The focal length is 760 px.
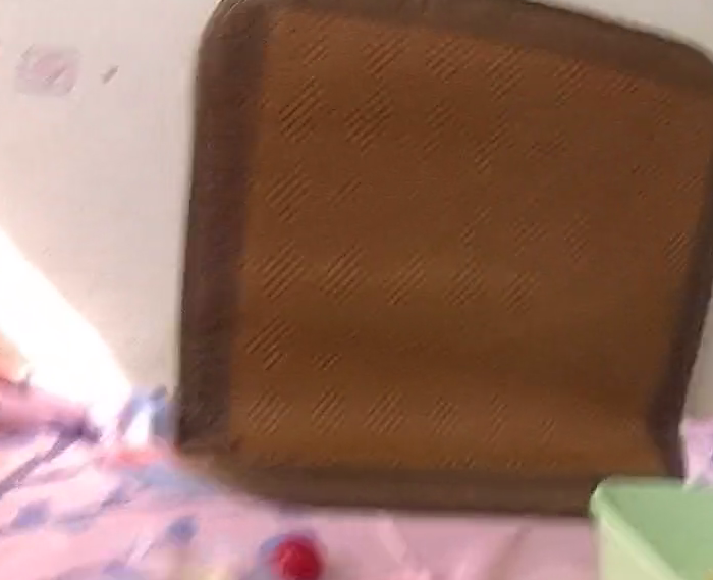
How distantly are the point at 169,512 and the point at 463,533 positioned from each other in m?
0.172

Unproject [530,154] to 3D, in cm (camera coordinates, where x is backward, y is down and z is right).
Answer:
(-48.8, -9.2, 11.1)

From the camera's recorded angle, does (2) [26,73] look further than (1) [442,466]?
No

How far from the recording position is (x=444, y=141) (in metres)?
0.475

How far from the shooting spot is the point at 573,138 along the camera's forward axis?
19.32 inches

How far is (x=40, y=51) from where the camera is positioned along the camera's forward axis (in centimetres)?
41.7

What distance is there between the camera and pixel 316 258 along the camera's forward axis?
1.581ft

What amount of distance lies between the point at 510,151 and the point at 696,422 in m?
0.312

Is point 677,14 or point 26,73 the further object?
point 677,14

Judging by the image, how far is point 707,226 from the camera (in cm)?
53.2

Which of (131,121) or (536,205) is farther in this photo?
(536,205)

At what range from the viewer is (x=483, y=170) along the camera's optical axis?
0.486 m

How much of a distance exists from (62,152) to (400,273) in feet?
0.754

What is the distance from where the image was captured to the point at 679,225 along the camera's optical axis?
526mm

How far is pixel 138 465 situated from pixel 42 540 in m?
0.104

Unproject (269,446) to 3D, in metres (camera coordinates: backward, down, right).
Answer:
(-0.478, 0.099, -0.057)

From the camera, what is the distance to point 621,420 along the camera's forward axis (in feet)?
1.847

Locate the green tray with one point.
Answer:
(641,541)
